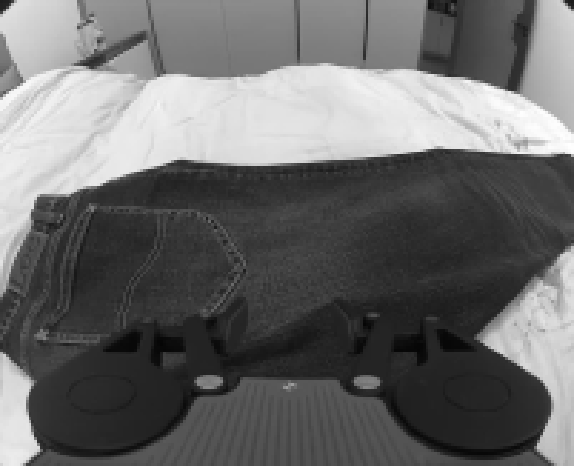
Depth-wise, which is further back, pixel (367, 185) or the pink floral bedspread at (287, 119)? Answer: pink floral bedspread at (287, 119)
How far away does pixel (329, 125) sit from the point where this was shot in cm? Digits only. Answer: 35.3
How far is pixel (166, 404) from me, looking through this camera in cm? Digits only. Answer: 4.8
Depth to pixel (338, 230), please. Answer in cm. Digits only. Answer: 22.6
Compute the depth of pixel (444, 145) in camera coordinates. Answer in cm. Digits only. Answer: 33.0
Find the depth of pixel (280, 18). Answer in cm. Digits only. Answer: 112.1
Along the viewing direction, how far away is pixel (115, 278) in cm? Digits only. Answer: 17.7
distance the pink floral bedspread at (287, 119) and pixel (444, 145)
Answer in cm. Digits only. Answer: 24.1
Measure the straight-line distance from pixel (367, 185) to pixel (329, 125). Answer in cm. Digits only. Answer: 14.0
